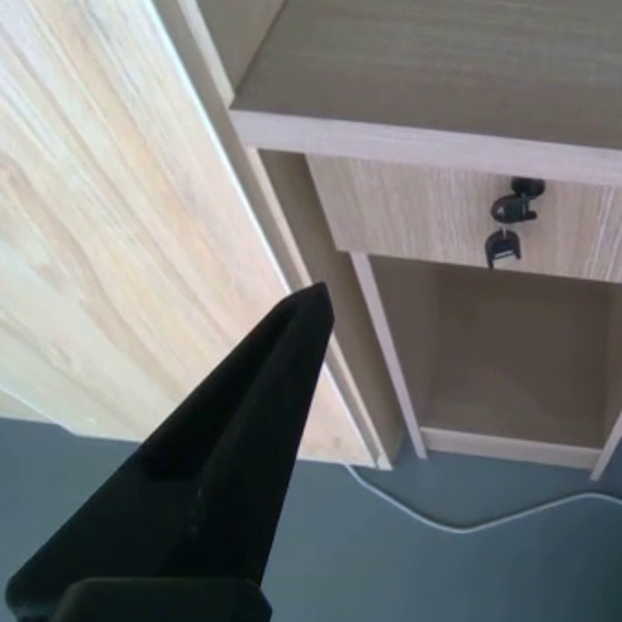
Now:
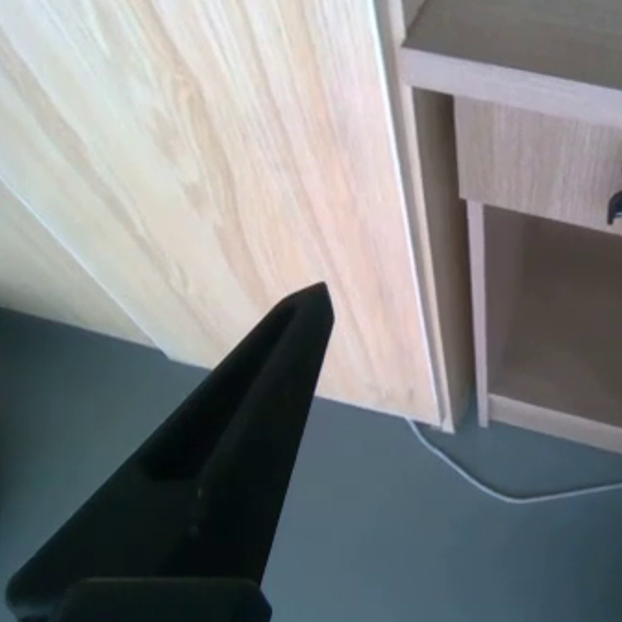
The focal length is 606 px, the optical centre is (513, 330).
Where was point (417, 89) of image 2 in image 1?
[263, 150]
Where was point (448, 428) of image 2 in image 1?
[385, 466]
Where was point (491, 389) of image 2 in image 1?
[422, 423]
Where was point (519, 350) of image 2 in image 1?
[447, 378]
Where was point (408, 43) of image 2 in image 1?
[237, 104]
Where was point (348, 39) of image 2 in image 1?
[167, 108]
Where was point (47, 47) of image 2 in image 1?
out of view
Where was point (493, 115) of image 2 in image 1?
[350, 168]
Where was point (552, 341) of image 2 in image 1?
[480, 364]
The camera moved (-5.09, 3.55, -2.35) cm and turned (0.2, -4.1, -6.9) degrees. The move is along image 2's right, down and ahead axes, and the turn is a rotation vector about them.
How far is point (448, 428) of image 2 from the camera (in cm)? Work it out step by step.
Same point in image 1: (385, 466)
Lens distortion: small
Corrected for the turn = (385, 466) rotated by (-0.2, 4.1, 6.9) degrees = (414, 453)
Shift in x = 414 - 448 = -34 px
Pixels from centre = 414 - 513 = -99 px
Depth = (focal length * move right - pixels from centre * move ahead) / shift = (606 * (-5.09) - (-99) * (-2.35)) / (-34) = (-3084.54 - 232.65) / (-34) = -3317.19 / (-34) = 97.6 cm
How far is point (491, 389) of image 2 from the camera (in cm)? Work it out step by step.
Same point in image 1: (422, 423)
Lens distortion: small
Corrected for the turn = (422, 423) rotated by (-0.2, 4.1, 6.9) degrees = (455, 415)
Shift in x = 455 - 491 = -36 px
Pixels from centre = 455 - 513 = -58 px
Depth = (focal length * move right - pixels from centre * move ahead) / shift = (606 * (-5.09) - (-58) * (-2.35)) / (-36) = (-3084.54 - 136.3) / (-36) = -3220.84 / (-36) = 89.5 cm
